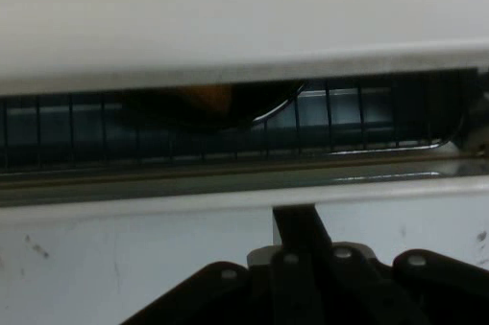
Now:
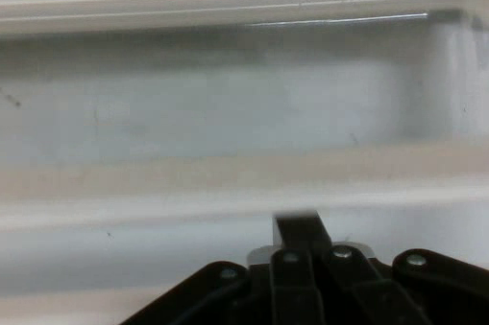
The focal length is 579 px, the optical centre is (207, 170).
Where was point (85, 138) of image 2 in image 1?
[110, 290]
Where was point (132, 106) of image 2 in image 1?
[148, 255]
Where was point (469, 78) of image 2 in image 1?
[450, 226]
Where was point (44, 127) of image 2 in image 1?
[73, 278]
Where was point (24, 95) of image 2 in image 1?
[51, 244]
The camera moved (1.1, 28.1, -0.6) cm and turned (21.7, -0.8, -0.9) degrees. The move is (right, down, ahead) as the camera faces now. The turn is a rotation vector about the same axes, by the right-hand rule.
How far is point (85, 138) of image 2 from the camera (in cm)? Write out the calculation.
In image 1: (110, 290)
Lens distortion: small
Without the rotation = (110, 290) rotated by (-21.7, 0.8, 0.9) degrees = (98, 549)
Disparity in y = 549 − 138 = 411 px
Pixels from centre = 549 − 170 = 379 px
Depth = (focal length × move down − pixels from centre × move ahead) ÷ disparity = (579 × 28.1 − 379 × (-0.6)) ÷ 411 = (16269.9 − (-227.4)) ÷ 411 = 16497.3 ÷ 411 = 40.1 cm
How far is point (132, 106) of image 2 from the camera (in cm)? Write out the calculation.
In image 1: (148, 255)
Lens distortion: small
Without the rotation = (148, 255) rotated by (-21.7, 0.8, 0.9) degrees = (145, 504)
Disparity in y = 504 − 106 = 398 px
Pixels from centre = 504 − 170 = 334 px
Depth = (focal length × move down − pixels from centre × move ahead) ÷ disparity = (579 × 28.1 − 334 × (-0.6)) ÷ 398 = (16269.9 − (-200.4)) ÷ 398 = 16470.3 ÷ 398 = 41.4 cm
